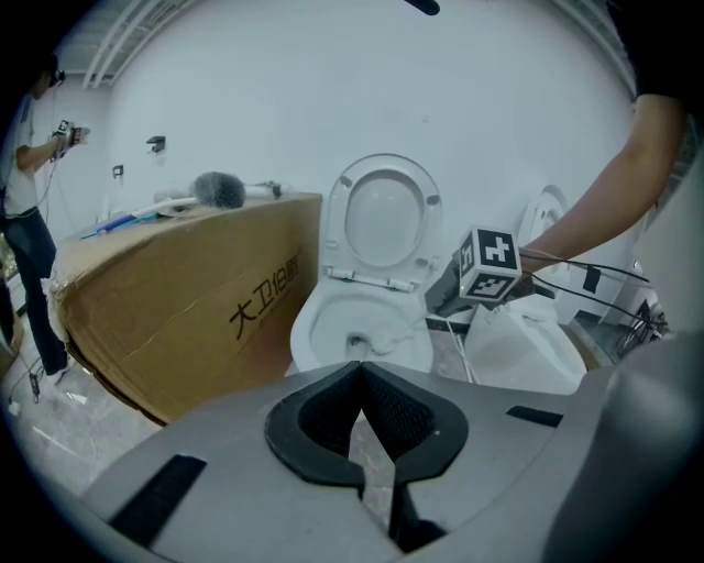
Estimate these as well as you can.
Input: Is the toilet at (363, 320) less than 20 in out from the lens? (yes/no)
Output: no
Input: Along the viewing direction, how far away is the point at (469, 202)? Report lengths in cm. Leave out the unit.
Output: 64.1
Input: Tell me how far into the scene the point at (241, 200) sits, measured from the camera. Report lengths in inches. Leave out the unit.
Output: 11.4
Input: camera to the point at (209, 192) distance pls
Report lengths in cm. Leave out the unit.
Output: 22.9
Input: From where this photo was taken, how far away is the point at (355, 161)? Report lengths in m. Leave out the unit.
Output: 0.439
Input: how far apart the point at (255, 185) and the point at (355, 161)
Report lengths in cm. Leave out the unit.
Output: 41.5
